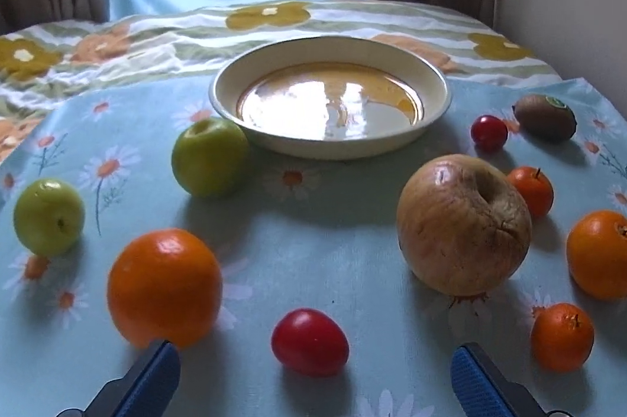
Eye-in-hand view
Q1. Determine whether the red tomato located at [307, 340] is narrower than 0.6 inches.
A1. No.

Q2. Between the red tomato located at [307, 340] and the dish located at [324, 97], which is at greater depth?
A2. dish

